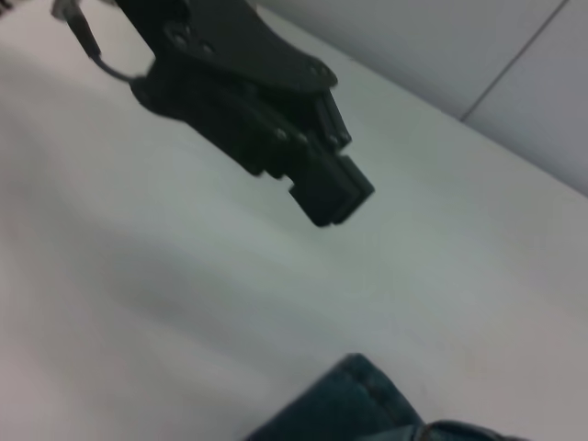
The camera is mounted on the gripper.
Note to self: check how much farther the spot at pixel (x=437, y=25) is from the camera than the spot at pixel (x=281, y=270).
about 0.195 m
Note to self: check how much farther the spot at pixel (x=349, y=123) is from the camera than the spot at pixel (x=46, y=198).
about 0.187 m
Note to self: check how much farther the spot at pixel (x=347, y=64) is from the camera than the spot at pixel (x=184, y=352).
about 0.273 m
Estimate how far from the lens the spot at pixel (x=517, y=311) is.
about 0.441 m
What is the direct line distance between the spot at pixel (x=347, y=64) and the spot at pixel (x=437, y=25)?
about 0.095 m
